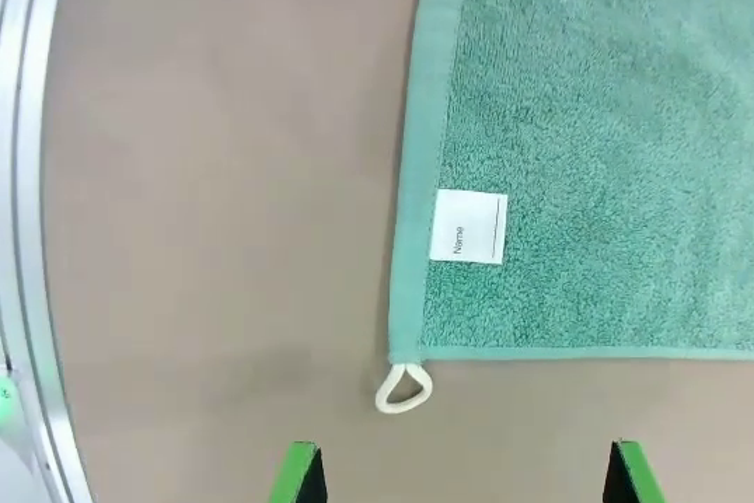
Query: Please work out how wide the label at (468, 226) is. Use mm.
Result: 33 mm.
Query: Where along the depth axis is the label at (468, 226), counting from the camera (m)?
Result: 0.227 m.
